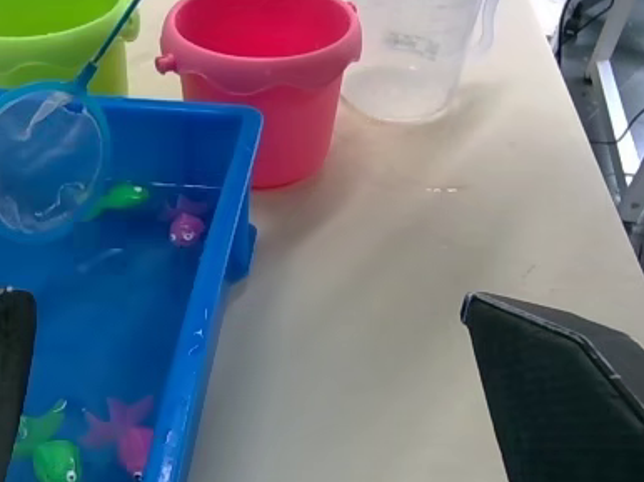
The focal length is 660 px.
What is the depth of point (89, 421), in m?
0.281
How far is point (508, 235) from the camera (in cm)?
39.8
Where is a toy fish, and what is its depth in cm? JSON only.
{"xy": [124, 432], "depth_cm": 27.9}
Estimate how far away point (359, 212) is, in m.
0.417
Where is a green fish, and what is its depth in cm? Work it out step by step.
Location: (57, 457)
Edge pixels: (34, 468), (77, 468)
Apparent span = 77 - 34 = 43 px
Actual span ≈ 1.7 cm
Distance from the camera = focal length * actual span / apparent span = 660 * 1.7 / 43 = 26.1 cm
